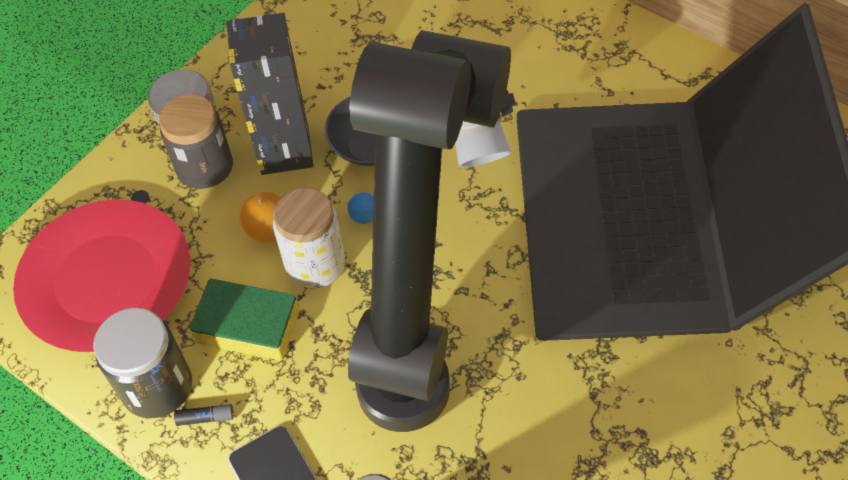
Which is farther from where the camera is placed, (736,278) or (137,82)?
(137,82)

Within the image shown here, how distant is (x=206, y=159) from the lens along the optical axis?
4.639 ft

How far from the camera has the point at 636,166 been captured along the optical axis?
4.727 ft

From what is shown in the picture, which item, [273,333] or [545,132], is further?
[545,132]

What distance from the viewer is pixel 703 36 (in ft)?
5.144

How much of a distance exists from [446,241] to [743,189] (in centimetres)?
36.5

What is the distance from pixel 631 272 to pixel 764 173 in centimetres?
19.4

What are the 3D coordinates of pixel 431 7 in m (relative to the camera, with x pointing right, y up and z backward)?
(0.011, 0.335, -1.621)

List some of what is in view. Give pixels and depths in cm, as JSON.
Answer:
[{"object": "jar", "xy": [195, 141], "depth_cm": 138.3}]

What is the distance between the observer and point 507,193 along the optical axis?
1443mm

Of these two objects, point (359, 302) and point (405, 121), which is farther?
point (359, 302)

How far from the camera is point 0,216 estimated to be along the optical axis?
88.54 inches

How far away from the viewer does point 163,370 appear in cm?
122.2

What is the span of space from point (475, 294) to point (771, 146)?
39.2 centimetres

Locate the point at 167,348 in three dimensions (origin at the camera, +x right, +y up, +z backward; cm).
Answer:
(-27.9, -11.8, -122.4)

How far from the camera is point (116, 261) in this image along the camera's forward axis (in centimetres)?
140.9

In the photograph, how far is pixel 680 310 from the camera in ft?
4.359

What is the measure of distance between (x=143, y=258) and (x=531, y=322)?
49.0cm
